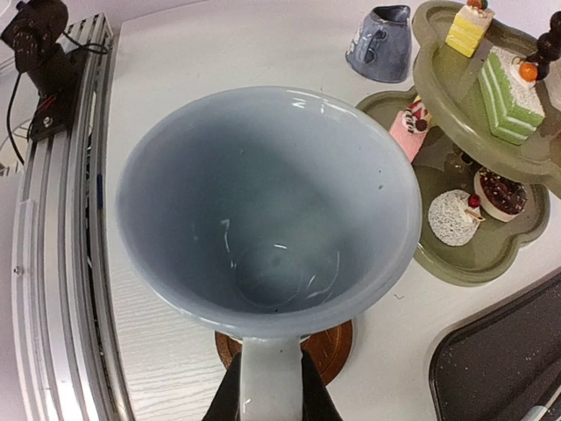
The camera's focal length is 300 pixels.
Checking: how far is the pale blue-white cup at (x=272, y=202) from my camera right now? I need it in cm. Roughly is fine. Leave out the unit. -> 13
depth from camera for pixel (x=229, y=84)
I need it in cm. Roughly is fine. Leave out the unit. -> 36
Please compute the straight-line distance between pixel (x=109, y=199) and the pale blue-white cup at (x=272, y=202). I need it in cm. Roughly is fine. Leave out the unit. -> 23
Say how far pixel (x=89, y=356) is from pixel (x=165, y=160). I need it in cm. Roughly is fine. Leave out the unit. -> 22
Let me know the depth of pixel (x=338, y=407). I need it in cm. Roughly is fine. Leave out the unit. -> 20
